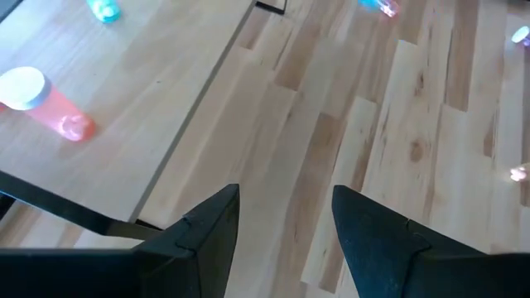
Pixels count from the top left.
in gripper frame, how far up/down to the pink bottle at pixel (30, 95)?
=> The up/down offset of the pink bottle at pixel (30, 95) from the tool axis, in the gripper's frame, is 33 mm up.
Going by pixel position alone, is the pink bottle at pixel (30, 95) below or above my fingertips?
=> In the picture, the pink bottle at pixel (30, 95) is above the fingertips.
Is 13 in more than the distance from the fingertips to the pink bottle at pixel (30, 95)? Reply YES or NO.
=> YES
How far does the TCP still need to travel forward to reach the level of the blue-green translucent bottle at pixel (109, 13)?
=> The blue-green translucent bottle at pixel (109, 13) is 176 mm ahead.
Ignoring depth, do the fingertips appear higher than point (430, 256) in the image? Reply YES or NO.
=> YES.
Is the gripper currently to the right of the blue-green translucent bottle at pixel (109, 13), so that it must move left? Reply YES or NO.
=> YES
